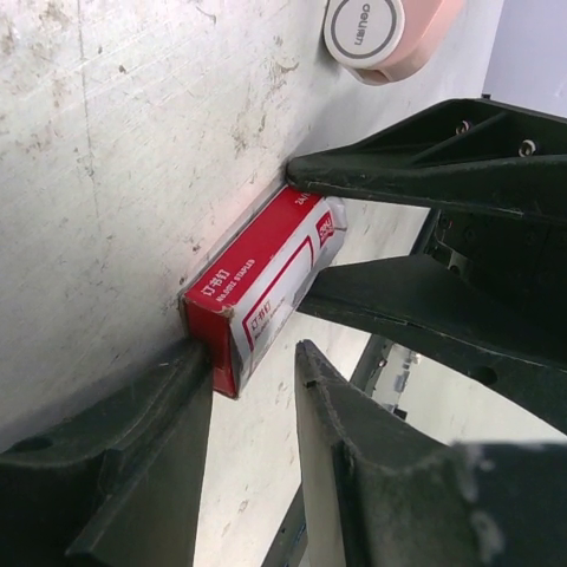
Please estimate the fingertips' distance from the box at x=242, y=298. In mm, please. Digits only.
18
